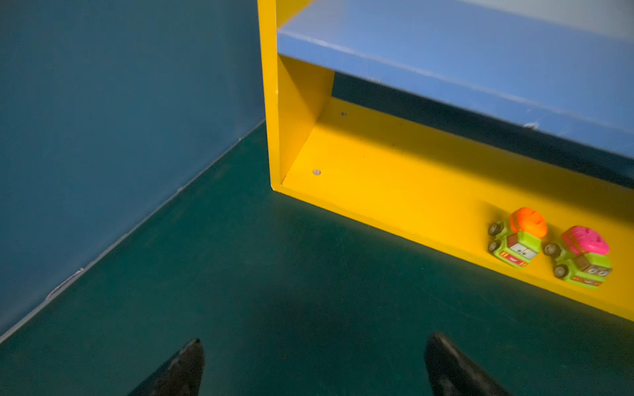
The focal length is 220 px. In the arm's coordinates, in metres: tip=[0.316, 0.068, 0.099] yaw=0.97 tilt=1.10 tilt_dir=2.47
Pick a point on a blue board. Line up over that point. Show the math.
Blue board: pixel (527, 70)
Going straight down, the gripper lands at: (297, 360)
Offset right in the picture ~ 0.131 m
Offset up in the picture ~ 0.137 m
Picture right, in the arm's axes = (cos(yaw), sin(yaw)) = (cos(0.97), sin(0.97)) = (0.565, 0.825)
Picture up, in the arm's axes = (-sin(yaw), cos(yaw)) = (-0.825, 0.565)
Move = offset right * picture right + offset up * picture up = 0.131 * (0.565, 0.825) + 0.137 * (-0.825, 0.565) = (-0.039, 0.185) m
Goal = tip + move = (0.316, 0.068) + (-0.039, 0.185) = (0.277, 0.253) m
Distance to move = sqrt((-0.039)**2 + 0.185**2) = 0.189 m
Lined up before moving (within 0.02 m)? 0.189 >= 0.02, so no
